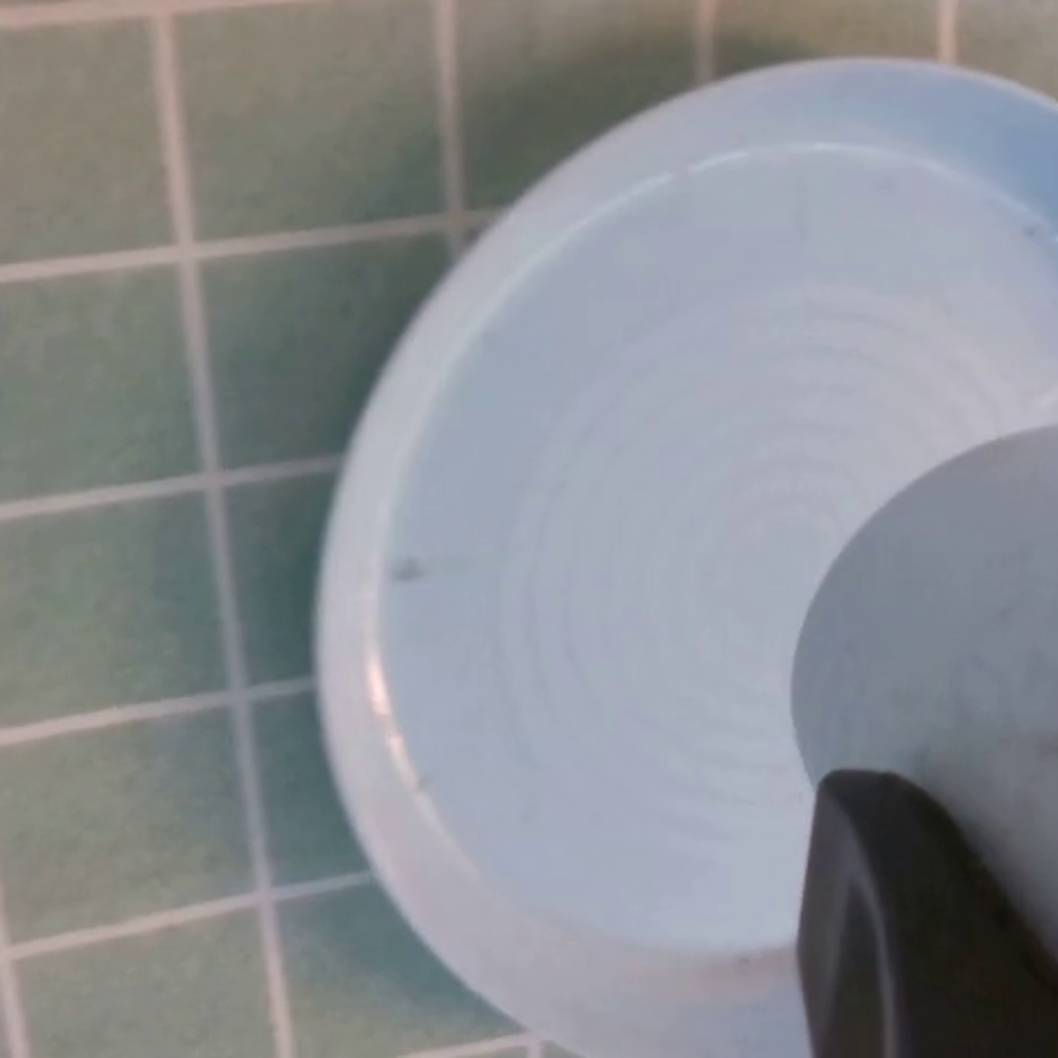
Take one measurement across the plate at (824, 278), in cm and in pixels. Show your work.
Physical size ≈ 18.9 cm
Edges: (464, 977), (917, 64)
Size in pixels = √((917 - 464)² + (977 - 64)²) = 1019 px
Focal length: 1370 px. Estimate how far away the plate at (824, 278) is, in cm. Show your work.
Depth = focal length × physical size / size in pixels = 1370 × 18.9 / 1019 = 25.4 cm
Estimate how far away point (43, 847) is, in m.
0.26
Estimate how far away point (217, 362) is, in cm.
25.5
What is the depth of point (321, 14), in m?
0.25
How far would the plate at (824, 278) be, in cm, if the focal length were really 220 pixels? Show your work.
Depth = focal length × physical size / size in pixels = 220 × 18.9 / 1019 = 4.1 cm
